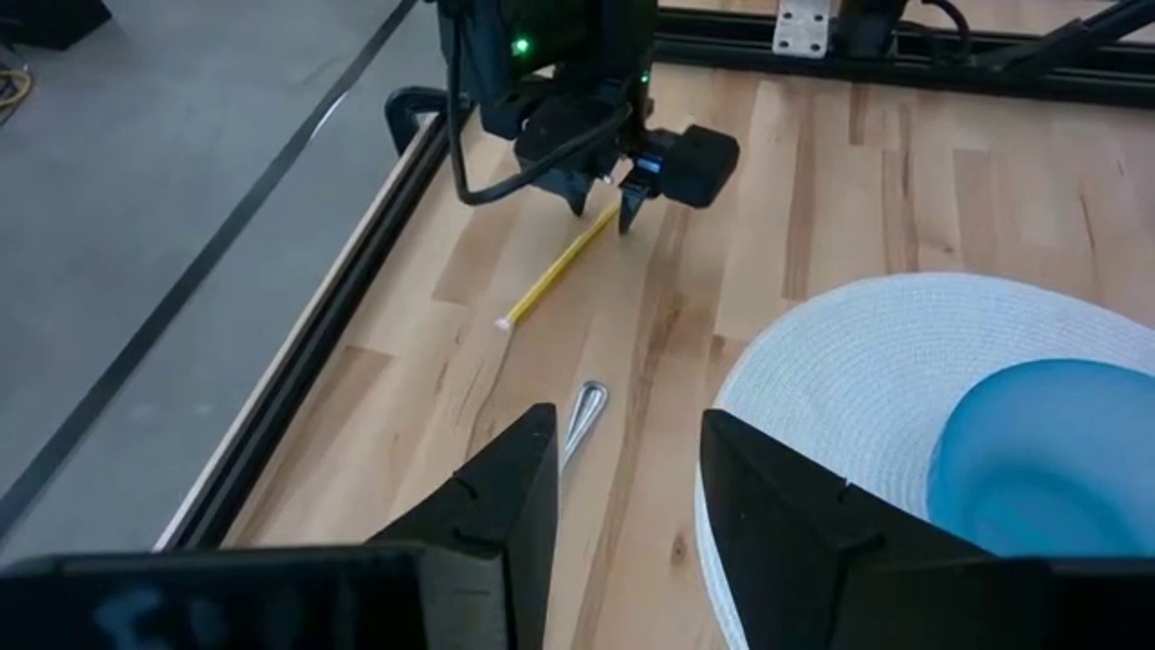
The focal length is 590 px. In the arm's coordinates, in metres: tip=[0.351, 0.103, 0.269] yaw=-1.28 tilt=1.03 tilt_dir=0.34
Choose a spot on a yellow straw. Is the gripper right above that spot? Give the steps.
Yellow straw: pixel (607, 215)
Spot straight below the gripper: below the image
Error right in the image ≈ -0.008 m
Error up in the image ≈ 0.328 m
Image right, in the arm's axes = (cos(yaw), sin(yaw)) = (cos(-1.28), sin(-1.28)) = (0.287, -0.958)
Image up, in the arm's axes = (-sin(yaw), cos(yaw)) = (0.958, 0.287)
Move = error right · image right + error up · image up = -0.008 · (0.287, -0.958) + 0.328 · (0.958, 0.287) = (0.312, 0.102) m
New position = tip + move = (0.351, 0.103) + (0.312, 0.102) = (0.663, 0.205) m
Length of the move = √(0.312² + 0.102²) = 0.328 m
Lined up (within 0.02 m)? 0.328 ≥ 0.02, so no
